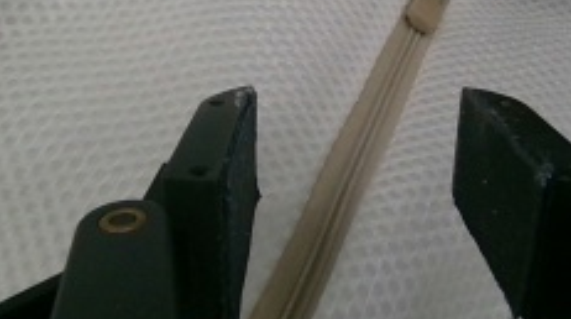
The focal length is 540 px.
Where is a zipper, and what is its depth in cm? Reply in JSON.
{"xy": [374, 112], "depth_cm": 15.9}
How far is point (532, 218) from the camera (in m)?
0.075
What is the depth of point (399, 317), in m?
0.120
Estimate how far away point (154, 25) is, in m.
0.153
